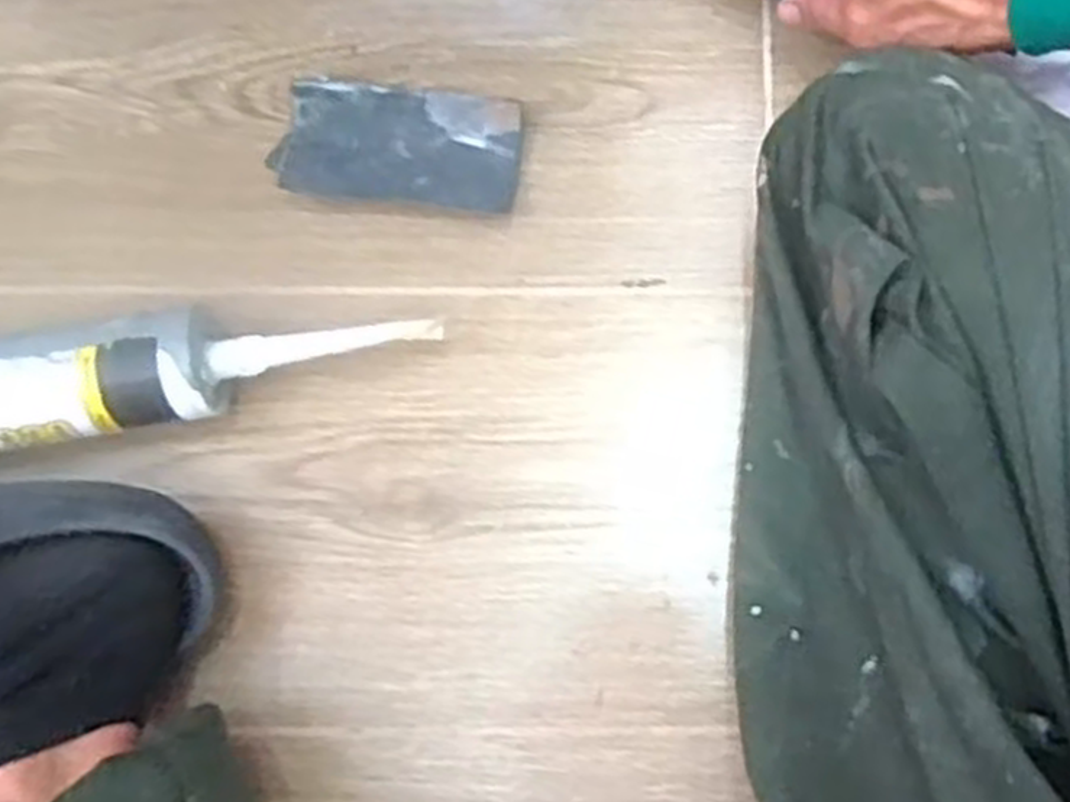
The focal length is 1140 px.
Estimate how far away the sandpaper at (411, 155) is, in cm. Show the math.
Edge pixels: (272, 150), (521, 176)
Actual size ≈ 12.4 cm
Size in pixels = √((521 - 272)² + (176 - 150)²) = 250 px
Distance from the camera = focal length × actual size / size in pixels = 1140 × 12.4 / 250 = 56.5 cm
